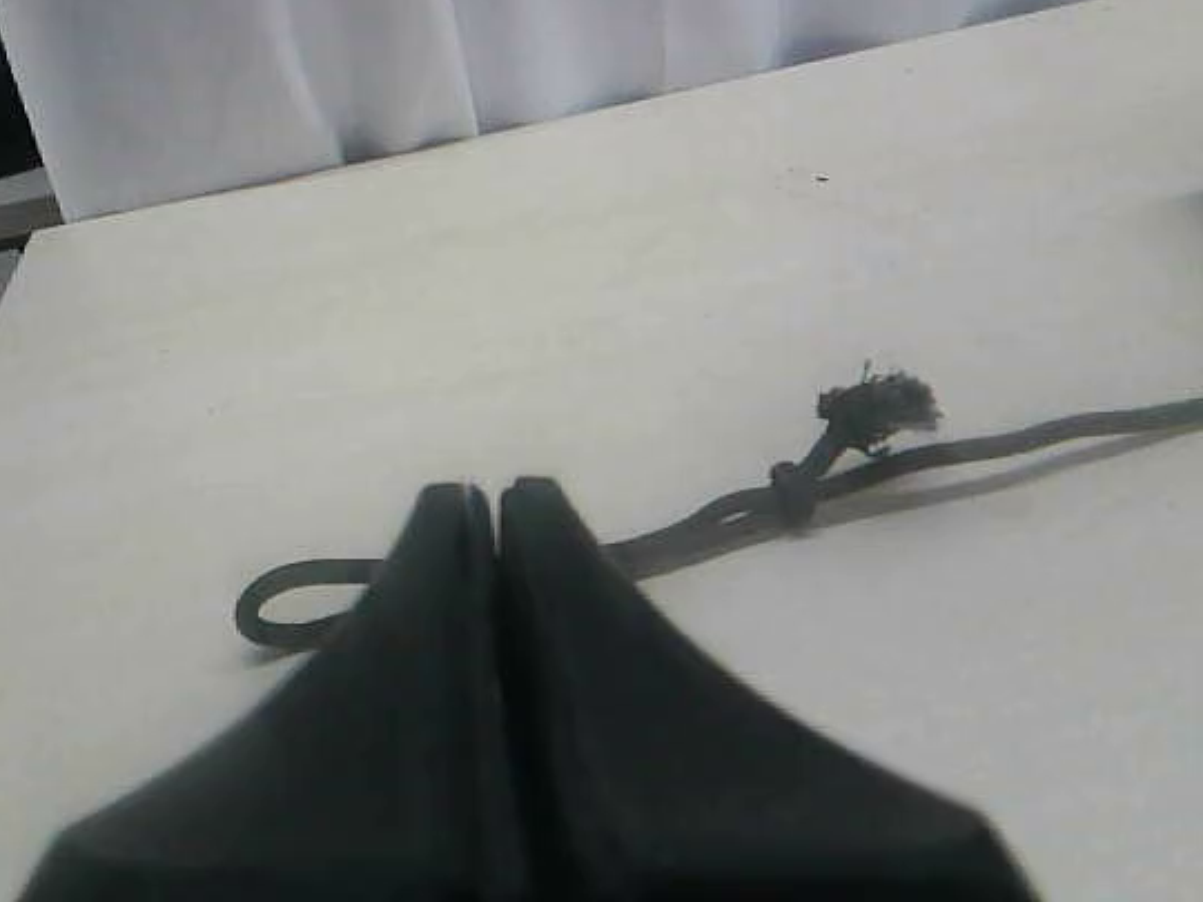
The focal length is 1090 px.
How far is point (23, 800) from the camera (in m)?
0.33
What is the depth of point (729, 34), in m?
0.68
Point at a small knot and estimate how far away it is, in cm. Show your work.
Pixel: (794, 488)
Opposite edges: (794, 464), (794, 526)
Apparent span = 526 − 464 = 62 px
True span ≈ 2.2 cm
Distance from the camera = focal length × true span / apparent span = 1090 × 2.2 / 62 = 38.7 cm
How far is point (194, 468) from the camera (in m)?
0.46
